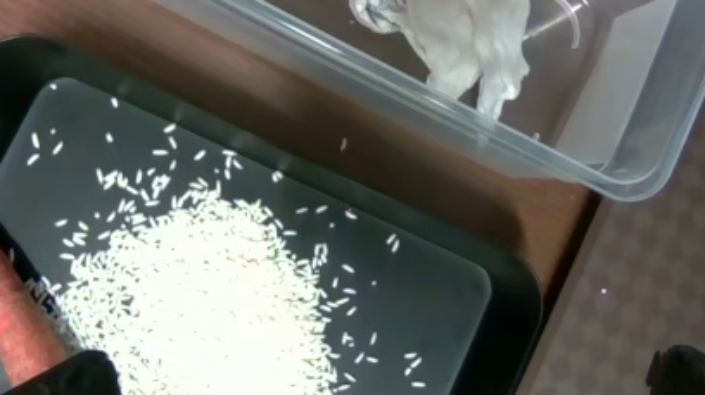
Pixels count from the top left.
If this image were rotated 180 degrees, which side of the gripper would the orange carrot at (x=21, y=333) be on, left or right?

right

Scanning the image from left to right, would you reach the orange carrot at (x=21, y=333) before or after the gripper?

before

